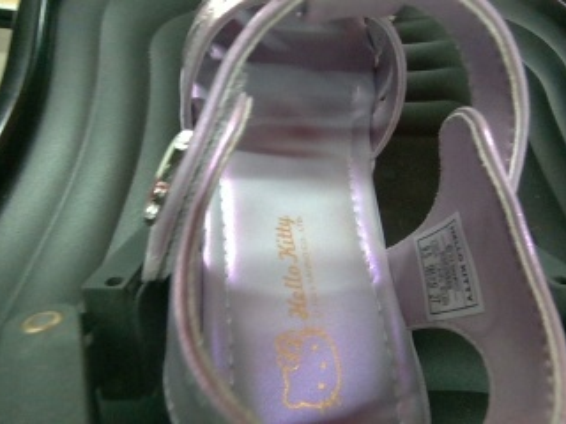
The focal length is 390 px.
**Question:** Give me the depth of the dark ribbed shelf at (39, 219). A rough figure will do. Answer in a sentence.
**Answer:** In this image, the depth of the dark ribbed shelf at (39, 219) is roughly 11 centimetres.

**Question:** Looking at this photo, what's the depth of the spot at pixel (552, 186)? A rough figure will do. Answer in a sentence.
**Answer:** In camera coordinates, the spot at pixel (552, 186) has a depth of 15 centimetres.

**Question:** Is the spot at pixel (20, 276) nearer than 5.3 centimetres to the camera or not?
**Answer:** No.

